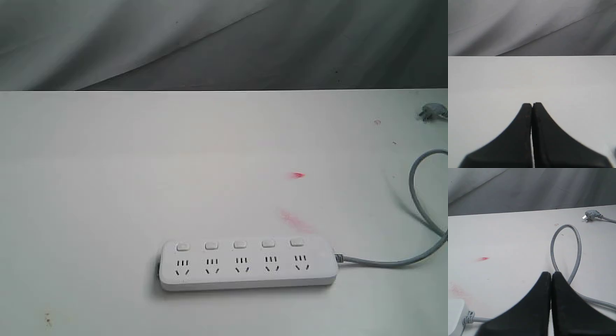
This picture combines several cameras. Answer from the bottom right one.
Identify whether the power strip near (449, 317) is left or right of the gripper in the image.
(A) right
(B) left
(B) left
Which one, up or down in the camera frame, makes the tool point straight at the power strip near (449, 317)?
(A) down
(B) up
(A) down
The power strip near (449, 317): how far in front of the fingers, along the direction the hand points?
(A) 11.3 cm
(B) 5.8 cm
(A) 11.3 cm
